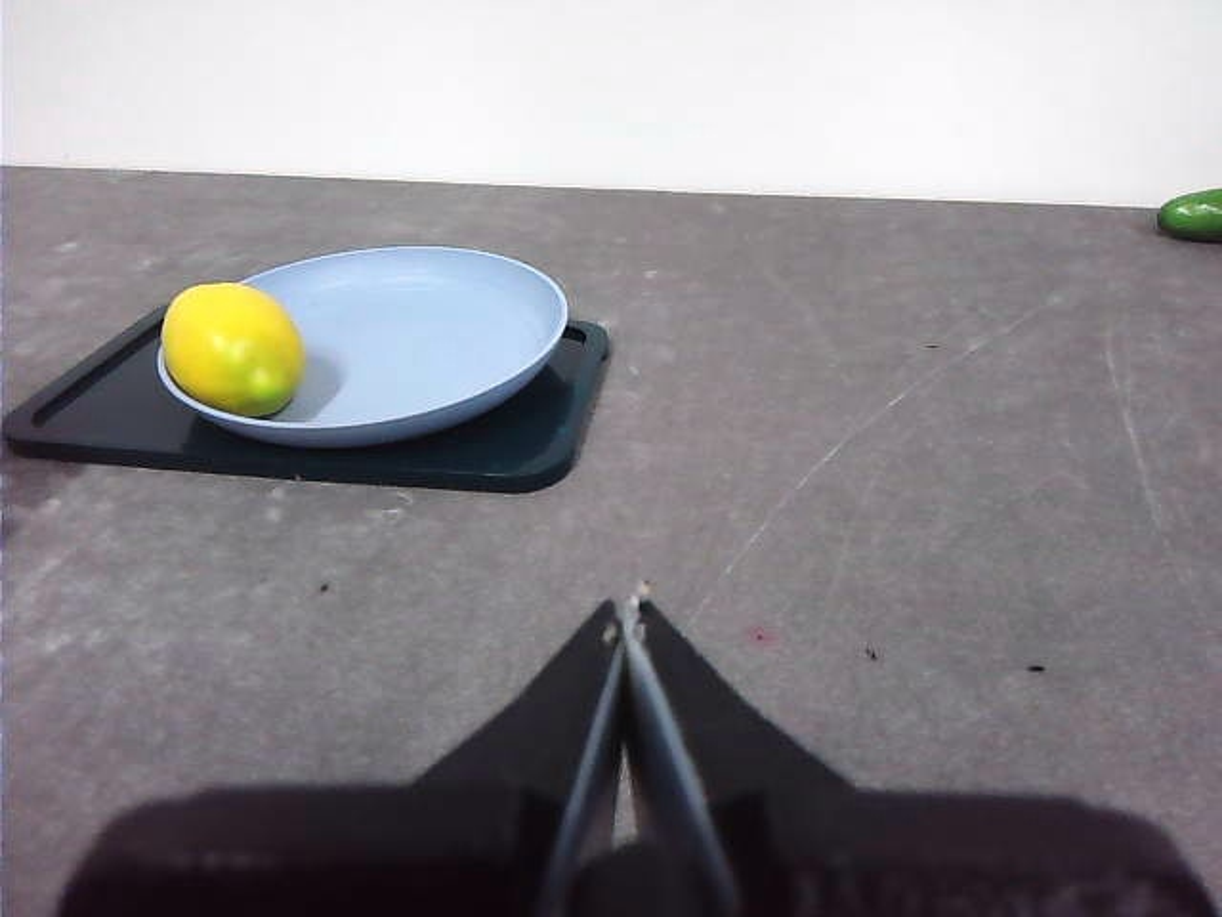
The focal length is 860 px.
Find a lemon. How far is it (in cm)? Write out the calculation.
Position in the image: (231, 342)
Endpoints: (213, 406), (253, 287)
Apparent span = sqrt((253 - 213)^2 + (406 - 287)^2) = 126 px
Real span: about 6.1 cm
Depth = focal length * real span / apparent span = 860 * 6.1 / 126 = 41.6 cm
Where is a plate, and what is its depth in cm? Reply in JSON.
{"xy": [422, 335], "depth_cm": 47.5}
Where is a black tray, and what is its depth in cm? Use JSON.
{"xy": [107, 411], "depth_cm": 41.8}
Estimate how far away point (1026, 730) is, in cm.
26.6
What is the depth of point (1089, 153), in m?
0.695
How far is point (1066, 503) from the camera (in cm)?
36.3
